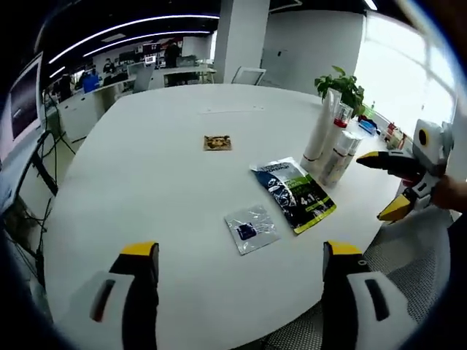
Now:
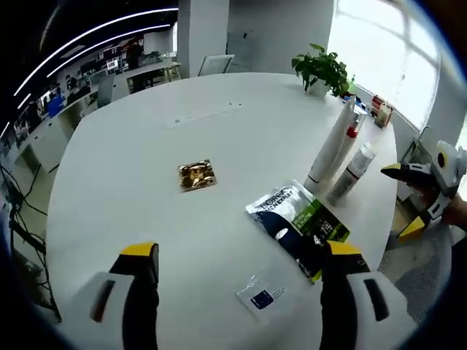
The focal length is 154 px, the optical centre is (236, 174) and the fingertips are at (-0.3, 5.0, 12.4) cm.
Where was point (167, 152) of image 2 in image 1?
[197, 127]
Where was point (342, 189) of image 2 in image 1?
[330, 167]
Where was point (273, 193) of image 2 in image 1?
[273, 163]
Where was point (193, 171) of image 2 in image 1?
[215, 140]
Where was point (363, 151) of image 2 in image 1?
[346, 134]
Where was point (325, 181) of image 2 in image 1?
[318, 165]
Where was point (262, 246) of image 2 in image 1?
[257, 194]
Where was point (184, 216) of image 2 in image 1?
[202, 164]
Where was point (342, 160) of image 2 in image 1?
[332, 145]
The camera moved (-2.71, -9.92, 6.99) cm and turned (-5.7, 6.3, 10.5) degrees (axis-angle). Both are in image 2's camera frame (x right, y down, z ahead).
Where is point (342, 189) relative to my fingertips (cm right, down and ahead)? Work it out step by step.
Same point in image 1: (330, 167)
Lens distortion: too large to triangulate
Estimated depth ≈ 21.6 cm
Right of the camera ≈ 18.0 cm
Down from the camera ≈ 2.6 cm
From the fingertips = (right, down, depth) - fingertips = (18.0, 2.6, 21.6) - (-0.3, 5.0, 12.4) = (18.3, -2.4, 9.2) cm
Between the fingers? no
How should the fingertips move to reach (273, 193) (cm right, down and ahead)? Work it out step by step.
Same point in image 1: (273, 163)
Lens distortion: small
With the camera's turn undone = (273, 163) rotated by (5.7, -6.3, -10.5) degrees = (252, 143)
Parallax in y = 143 - 193 = -50 px
Pixels from centre = 143 - 174 = -31 px
Depth = (focal length * move down - pixels from centre * move ahead) / parallax = (154 * (-9.92) - (-31) * 6.99) / (-50) = (-1527.68 - (-216.69)) / (-50) = -1310.99 / (-50) = 26.2 cm
Right of the camera ≈ 6.5 cm
Down from the camera ≈ 3.3 cm
From the fingertips = (right, down, depth) - fingertips = (6.5, 3.3, 26.2) - (-0.3, 5.0, 12.4) = (6.8, -1.7, 13.8) cm
Between the fingers? no
